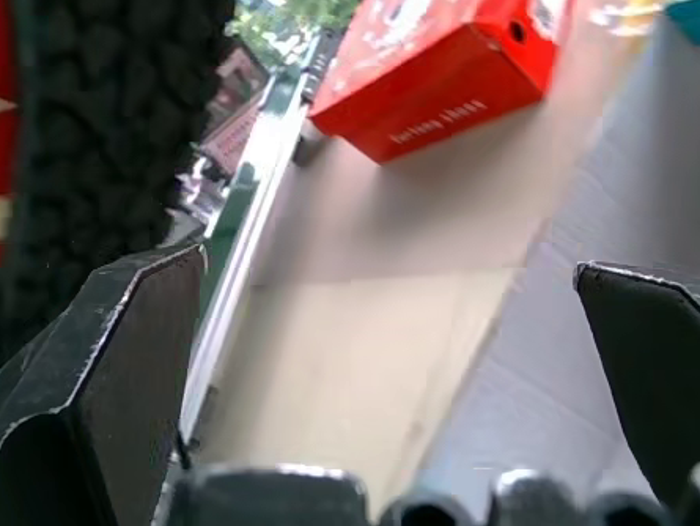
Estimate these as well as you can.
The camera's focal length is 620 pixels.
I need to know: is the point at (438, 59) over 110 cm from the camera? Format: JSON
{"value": false}

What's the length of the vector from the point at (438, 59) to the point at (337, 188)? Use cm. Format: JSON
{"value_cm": 22.0}

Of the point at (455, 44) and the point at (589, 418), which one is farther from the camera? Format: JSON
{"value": "point at (455, 44)"}

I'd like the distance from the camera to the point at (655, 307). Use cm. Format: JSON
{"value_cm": 8.2}

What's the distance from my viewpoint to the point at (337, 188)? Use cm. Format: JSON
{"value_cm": 65.4}

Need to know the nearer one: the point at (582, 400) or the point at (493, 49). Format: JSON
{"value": "point at (582, 400)"}

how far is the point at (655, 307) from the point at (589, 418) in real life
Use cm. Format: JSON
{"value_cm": 19.8}

